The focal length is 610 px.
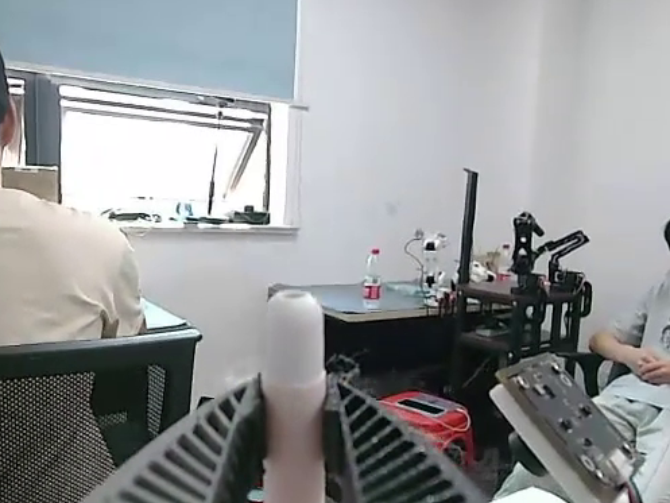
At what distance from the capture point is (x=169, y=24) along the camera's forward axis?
219.6cm

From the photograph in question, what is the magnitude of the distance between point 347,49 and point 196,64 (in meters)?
0.744

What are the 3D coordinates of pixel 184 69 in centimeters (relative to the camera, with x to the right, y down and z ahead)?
(-55.4, -66.6, 223.9)

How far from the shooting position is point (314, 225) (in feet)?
8.808

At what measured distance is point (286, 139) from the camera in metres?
2.576

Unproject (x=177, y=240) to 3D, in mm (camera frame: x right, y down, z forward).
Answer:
(-623, -43, 2385)

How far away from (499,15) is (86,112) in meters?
2.069

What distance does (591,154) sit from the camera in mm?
2905

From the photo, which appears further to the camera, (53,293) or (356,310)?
(356,310)

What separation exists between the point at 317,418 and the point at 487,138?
3.173m

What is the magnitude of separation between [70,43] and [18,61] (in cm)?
17.8

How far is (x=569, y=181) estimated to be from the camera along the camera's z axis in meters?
2.982

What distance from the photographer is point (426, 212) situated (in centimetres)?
299.0

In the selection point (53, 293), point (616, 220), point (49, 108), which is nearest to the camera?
point (53, 293)

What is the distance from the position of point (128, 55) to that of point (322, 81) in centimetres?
85.1

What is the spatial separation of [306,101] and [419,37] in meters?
0.696

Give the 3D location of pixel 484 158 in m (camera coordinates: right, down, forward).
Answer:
(0.759, -0.472, 3.144)

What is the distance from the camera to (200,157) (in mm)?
2449

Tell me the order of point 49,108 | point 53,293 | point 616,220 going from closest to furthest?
point 53,293, point 49,108, point 616,220

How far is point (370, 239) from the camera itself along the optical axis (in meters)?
2.834

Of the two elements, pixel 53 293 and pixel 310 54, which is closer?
pixel 53 293

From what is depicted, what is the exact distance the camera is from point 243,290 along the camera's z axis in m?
2.534
